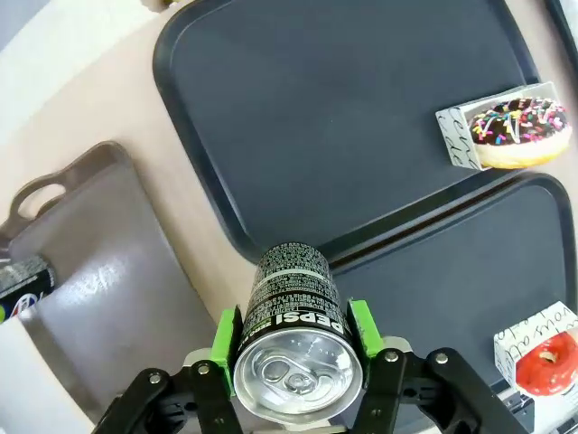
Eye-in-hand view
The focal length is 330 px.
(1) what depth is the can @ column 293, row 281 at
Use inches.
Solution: 5in
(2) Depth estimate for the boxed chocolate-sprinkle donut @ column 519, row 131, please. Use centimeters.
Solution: 17cm
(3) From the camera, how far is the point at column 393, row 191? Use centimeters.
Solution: 28cm
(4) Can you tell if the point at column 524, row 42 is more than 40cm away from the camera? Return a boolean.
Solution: false
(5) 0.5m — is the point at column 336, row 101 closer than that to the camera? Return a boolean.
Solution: true
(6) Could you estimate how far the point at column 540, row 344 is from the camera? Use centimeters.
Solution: 26cm
